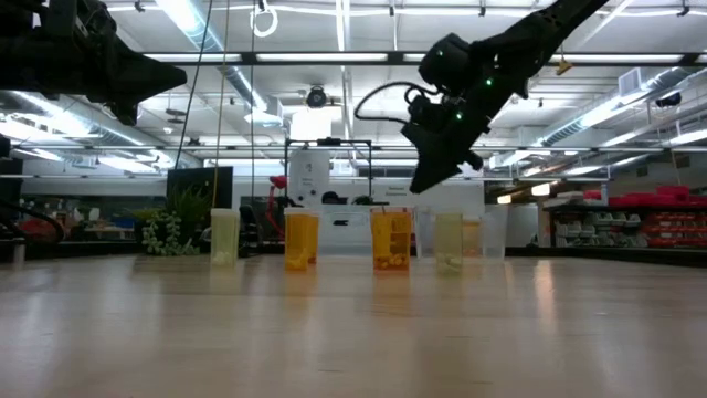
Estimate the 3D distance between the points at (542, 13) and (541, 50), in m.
0.049
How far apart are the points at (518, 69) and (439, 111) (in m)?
0.118
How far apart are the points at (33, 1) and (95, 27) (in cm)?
6.6
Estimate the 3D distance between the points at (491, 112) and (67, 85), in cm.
51.1
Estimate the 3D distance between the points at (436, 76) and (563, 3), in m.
0.179
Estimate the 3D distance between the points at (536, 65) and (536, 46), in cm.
3.6
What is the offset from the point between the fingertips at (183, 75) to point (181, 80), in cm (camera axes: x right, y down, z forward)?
-0.3, 0.5, 0.2
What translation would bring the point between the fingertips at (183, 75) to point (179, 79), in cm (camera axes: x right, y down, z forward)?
-0.2, 0.6, -0.6
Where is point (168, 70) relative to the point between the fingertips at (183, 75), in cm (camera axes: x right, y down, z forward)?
-1.1, -0.1, -1.5
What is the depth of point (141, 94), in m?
0.426
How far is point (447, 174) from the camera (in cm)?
55.7
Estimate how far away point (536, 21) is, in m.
0.467
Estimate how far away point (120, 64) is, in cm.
39.9
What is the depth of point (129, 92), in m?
0.422
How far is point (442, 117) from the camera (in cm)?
53.0
